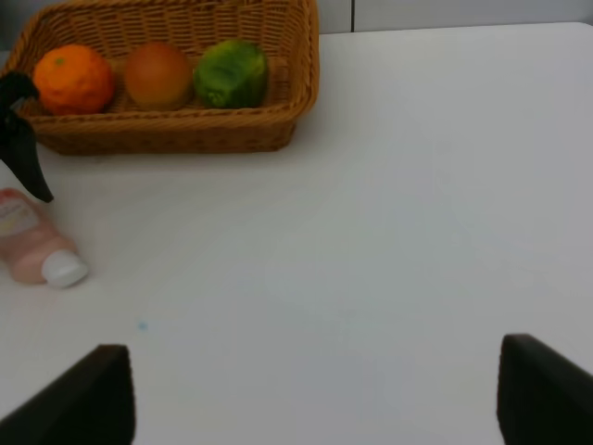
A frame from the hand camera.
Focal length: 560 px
**Locate the green fruit with one point.**
<230, 73>

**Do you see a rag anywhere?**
nope

